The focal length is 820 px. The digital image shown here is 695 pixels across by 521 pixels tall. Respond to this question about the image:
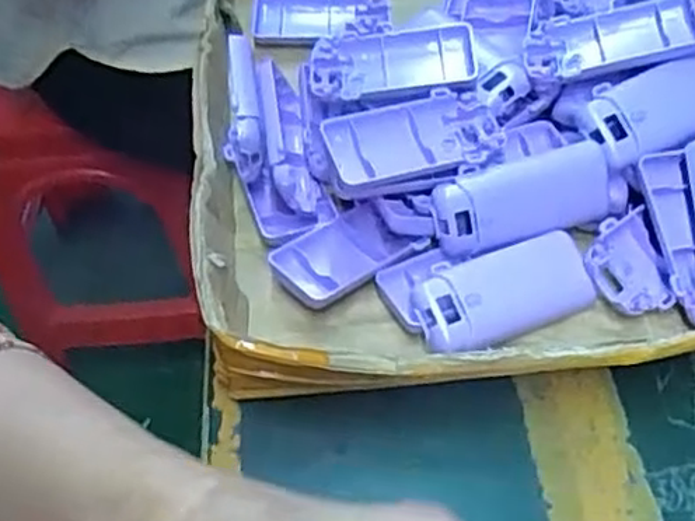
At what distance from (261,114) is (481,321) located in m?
0.167

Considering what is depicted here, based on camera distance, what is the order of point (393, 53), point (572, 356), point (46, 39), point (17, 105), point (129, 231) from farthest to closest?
point (129, 231)
point (17, 105)
point (46, 39)
point (393, 53)
point (572, 356)

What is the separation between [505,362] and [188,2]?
0.596 m

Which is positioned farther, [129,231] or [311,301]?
[129,231]

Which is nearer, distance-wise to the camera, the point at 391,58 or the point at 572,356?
the point at 572,356

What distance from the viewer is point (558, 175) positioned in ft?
1.435

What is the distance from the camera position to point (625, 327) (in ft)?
1.373

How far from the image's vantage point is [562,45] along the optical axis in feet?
1.581

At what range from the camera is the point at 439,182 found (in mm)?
433

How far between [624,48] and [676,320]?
0.157m

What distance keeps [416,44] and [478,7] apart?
0.259 ft

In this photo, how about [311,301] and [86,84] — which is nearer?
[311,301]

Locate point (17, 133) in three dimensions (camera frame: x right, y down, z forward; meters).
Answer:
(-0.401, -0.154, 1.002)

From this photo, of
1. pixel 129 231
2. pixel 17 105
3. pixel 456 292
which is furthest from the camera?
pixel 129 231

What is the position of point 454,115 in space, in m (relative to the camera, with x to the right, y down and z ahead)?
(0.059, -0.080, 0.455)

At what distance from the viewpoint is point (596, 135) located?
1.441ft

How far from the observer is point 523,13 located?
20.66 inches

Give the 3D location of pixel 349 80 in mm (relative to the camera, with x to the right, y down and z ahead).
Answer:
(1, -108, 494)

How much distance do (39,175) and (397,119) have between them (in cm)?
72.7

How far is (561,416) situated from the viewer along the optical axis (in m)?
0.400

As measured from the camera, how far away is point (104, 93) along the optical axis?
87.4 cm

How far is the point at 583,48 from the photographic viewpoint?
47.4 centimetres

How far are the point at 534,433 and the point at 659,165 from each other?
0.523ft
